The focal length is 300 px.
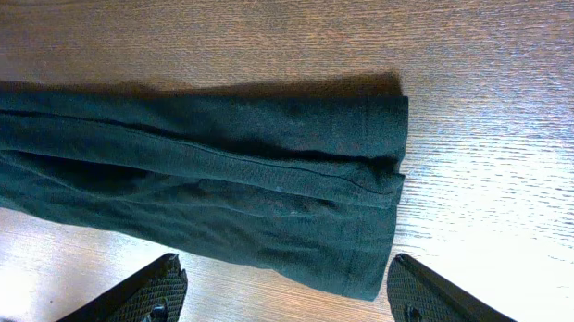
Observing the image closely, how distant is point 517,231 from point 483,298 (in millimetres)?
61

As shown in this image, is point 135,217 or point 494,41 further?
point 135,217

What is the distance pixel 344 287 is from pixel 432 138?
4.82 inches

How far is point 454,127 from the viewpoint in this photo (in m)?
0.16

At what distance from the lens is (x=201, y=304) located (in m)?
0.32

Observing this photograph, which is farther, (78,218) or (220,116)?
(78,218)

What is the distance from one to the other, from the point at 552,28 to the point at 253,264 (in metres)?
0.23

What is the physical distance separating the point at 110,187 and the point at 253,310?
6.88 inches

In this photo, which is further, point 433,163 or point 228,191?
point 228,191

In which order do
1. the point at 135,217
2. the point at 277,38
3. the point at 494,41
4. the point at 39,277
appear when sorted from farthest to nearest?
the point at 39,277, the point at 135,217, the point at 277,38, the point at 494,41

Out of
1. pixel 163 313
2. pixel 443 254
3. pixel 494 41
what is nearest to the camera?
pixel 163 313

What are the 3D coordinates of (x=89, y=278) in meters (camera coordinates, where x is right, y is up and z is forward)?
(-0.241, -0.144, 0.361)

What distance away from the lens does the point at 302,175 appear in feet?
0.57

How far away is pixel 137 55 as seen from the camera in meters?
0.20

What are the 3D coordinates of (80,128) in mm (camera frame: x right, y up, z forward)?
(-155, 25, 222)

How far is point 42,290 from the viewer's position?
16.41 inches

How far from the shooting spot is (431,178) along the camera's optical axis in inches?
7.06

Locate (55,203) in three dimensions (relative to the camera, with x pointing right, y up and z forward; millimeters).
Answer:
(-226, -41, 288)

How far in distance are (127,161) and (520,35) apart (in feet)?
0.79

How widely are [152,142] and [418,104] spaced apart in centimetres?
16.8

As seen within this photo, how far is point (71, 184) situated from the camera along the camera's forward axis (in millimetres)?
233

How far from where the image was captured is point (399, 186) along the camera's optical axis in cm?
16.6

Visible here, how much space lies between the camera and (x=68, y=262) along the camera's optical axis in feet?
1.17
